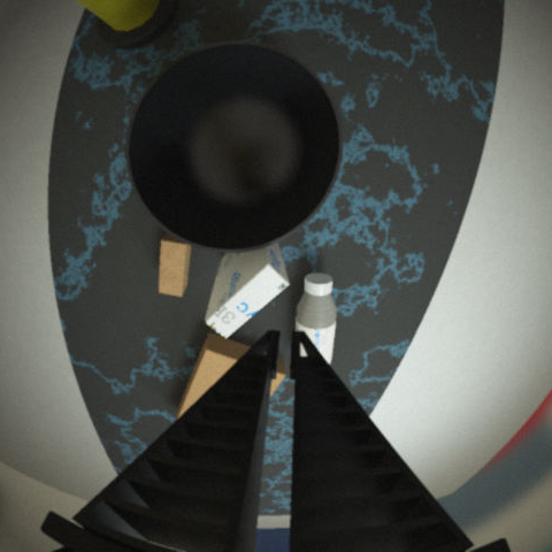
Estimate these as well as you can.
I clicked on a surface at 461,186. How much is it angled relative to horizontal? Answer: about 0°
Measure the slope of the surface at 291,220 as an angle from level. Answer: about 89°
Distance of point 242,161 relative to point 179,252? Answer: about 11 cm
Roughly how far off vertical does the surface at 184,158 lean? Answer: about 89°
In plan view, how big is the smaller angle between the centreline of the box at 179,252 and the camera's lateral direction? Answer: about 78°
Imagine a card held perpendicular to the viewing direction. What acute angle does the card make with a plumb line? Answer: about 65°
